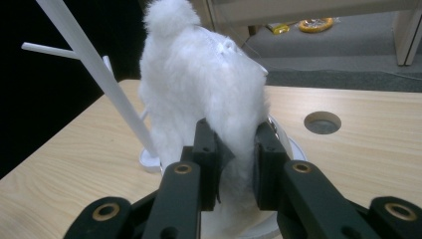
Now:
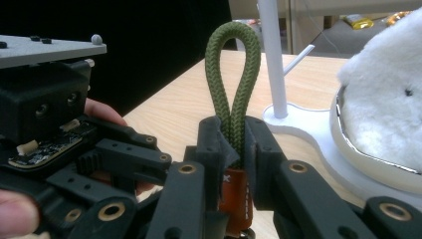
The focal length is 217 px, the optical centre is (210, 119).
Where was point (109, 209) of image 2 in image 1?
on the gripper
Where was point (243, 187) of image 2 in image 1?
out of view
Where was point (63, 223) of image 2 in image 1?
out of view
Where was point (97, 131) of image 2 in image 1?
out of view
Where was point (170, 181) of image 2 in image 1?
on the gripper
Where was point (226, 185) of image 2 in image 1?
out of view
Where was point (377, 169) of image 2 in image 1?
hidden
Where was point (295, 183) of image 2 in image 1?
on the gripper
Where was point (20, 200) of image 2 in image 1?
out of view
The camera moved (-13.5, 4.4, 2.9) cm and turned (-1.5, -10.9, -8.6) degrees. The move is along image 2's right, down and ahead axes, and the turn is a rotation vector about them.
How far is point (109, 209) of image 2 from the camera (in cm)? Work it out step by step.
Match in image 1: it moves with the camera, so can't triangulate
Depth by eye ≈ 5.7 cm
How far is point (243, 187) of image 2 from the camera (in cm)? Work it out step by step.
Match in image 1: out of view, so can't triangulate
Depth by eye ≈ 9.1 cm
